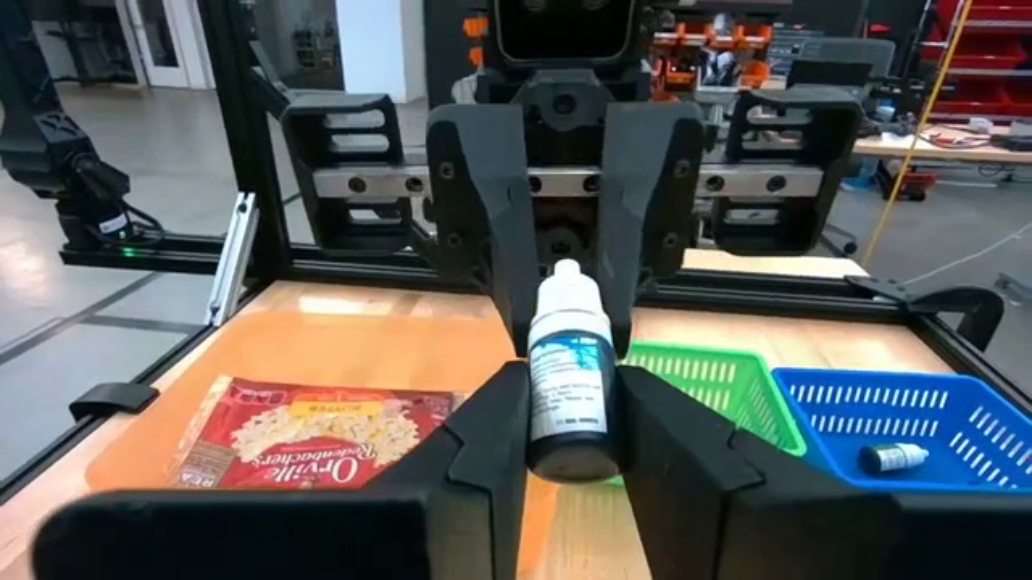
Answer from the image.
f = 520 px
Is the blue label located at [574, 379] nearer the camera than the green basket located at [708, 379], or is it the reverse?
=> The blue label.
